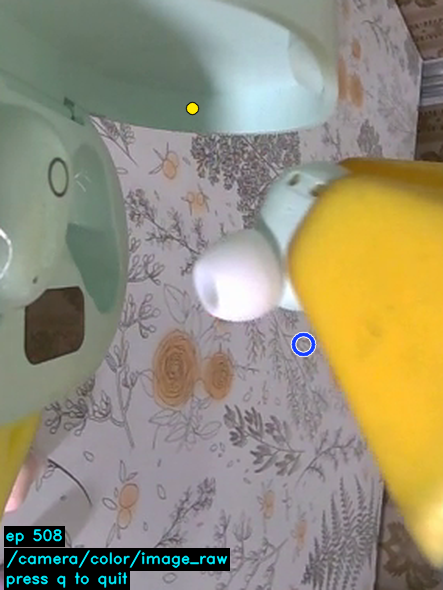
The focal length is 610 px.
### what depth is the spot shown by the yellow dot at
~9.4 cm

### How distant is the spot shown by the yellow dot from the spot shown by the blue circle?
~36.5 cm

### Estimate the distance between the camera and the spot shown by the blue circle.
~44.7 cm

